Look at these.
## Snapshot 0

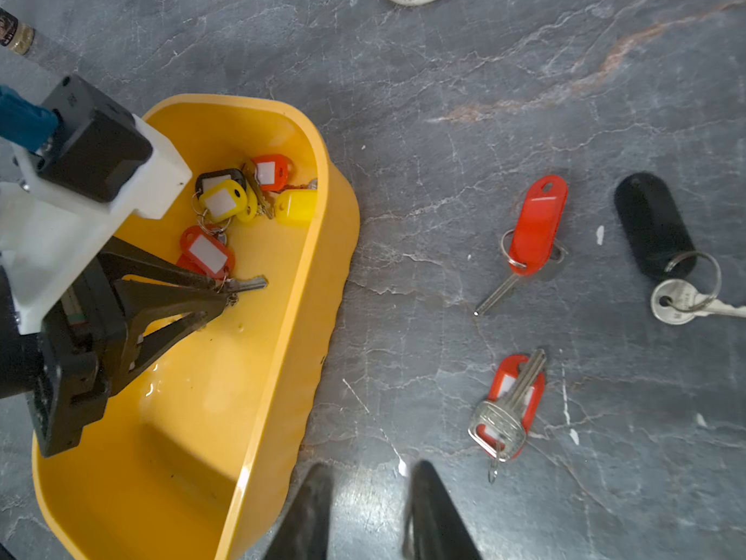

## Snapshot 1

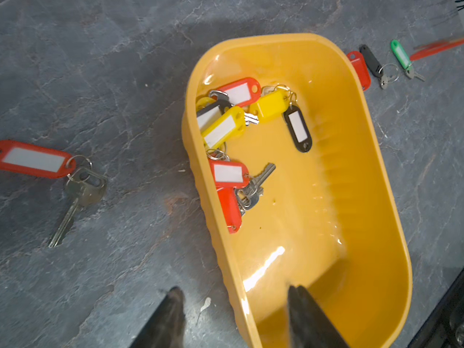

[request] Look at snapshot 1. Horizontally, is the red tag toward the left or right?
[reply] left
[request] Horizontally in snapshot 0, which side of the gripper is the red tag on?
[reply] right
